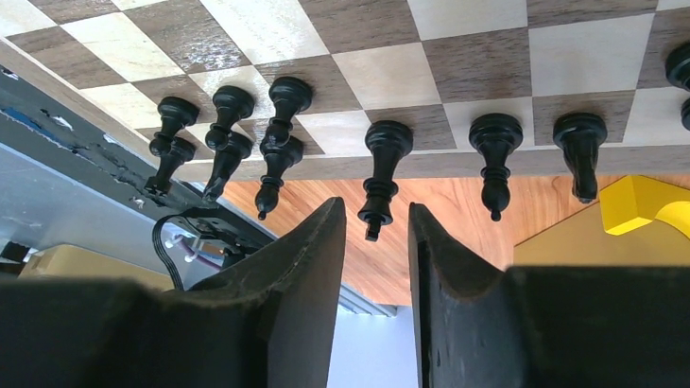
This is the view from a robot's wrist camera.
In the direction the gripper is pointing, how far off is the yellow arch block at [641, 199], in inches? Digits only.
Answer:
1.3
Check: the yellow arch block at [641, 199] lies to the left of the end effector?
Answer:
no
